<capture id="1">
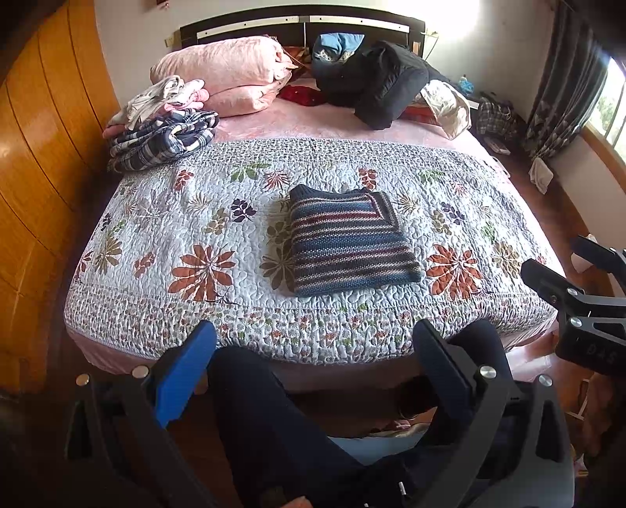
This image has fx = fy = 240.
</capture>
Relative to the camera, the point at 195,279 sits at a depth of 0.508 m.
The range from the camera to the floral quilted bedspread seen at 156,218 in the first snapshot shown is 0.612 m.
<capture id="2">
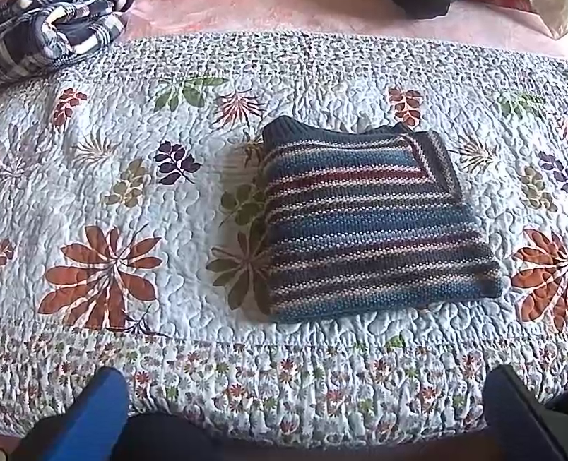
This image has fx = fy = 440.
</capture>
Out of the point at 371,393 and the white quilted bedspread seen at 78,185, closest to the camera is the point at 371,393.
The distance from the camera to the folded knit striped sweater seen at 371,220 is 0.483 m.
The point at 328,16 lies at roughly 0.877 m from the camera.
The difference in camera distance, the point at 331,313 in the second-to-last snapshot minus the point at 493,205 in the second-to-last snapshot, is -0.186 m.
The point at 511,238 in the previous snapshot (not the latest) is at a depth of 0.576 m.
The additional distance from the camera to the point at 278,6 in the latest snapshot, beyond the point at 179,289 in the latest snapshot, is 0.400 m.
